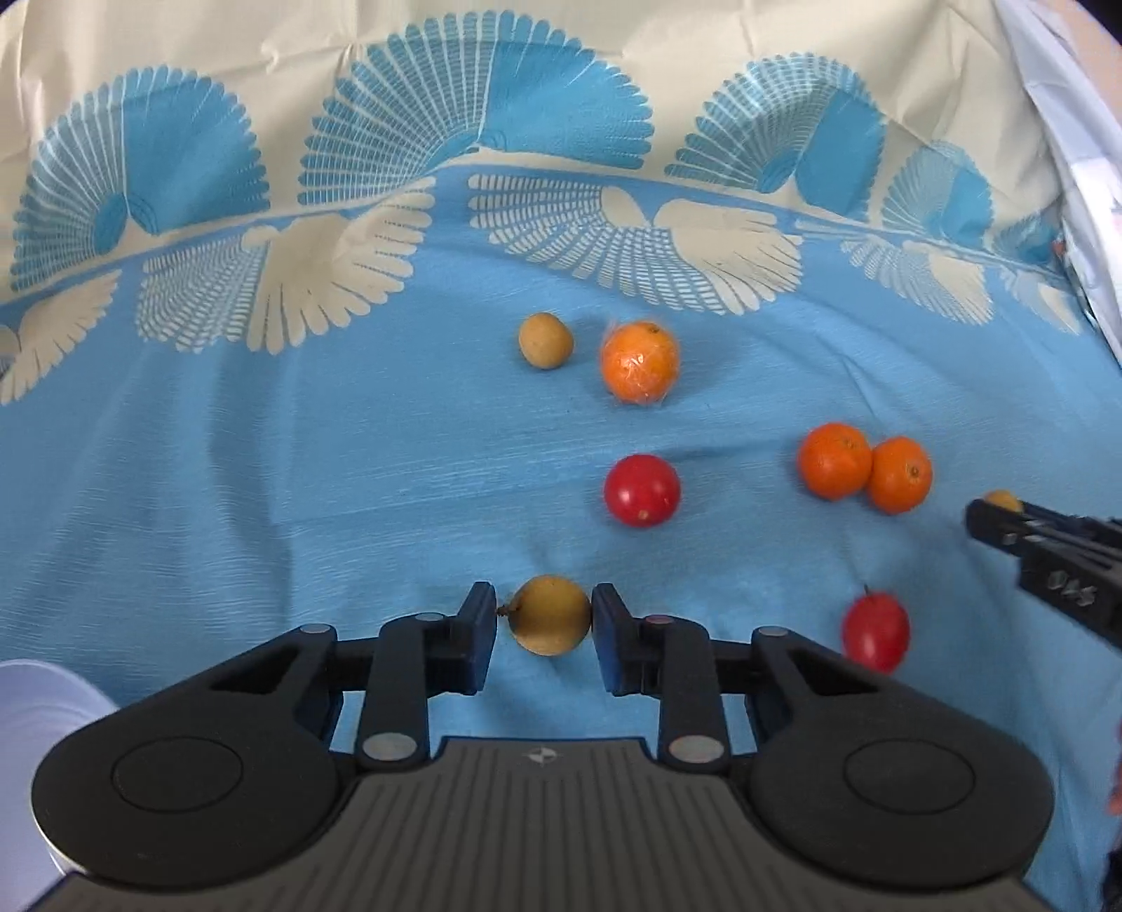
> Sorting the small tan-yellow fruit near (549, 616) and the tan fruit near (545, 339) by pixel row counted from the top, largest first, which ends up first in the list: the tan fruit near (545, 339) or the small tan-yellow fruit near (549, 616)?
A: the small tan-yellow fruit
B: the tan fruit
A
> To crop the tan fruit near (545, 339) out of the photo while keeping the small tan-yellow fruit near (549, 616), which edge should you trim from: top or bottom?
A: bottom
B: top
B
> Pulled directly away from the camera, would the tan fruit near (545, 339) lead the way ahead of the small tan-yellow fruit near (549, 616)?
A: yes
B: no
A
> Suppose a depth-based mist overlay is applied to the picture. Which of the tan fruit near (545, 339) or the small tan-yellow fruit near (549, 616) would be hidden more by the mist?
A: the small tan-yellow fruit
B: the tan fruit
B
